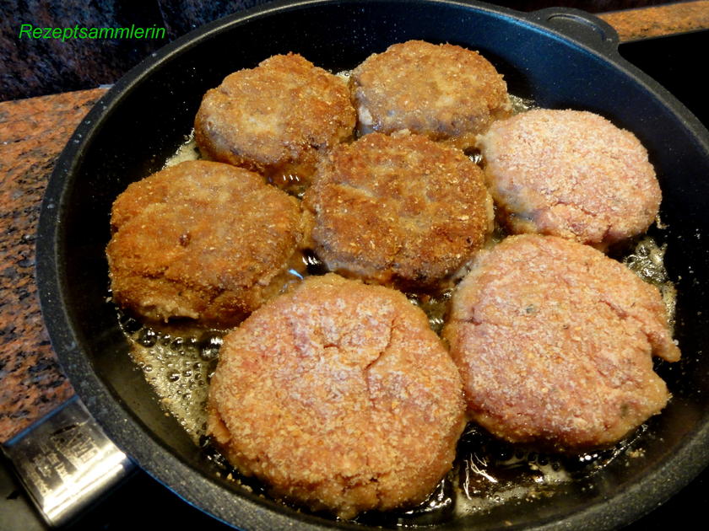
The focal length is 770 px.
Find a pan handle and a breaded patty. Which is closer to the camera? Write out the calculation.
Pan handle: at (579, 28), depth ≈ 38.5 cm
Breaded patty: at (337, 398), depth ≈ 28.3 cm
Depths: 28.3 < 38.5
Closer: breaded patty
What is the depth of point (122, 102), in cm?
34.6
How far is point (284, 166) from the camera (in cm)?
35.6
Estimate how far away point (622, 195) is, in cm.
34.2
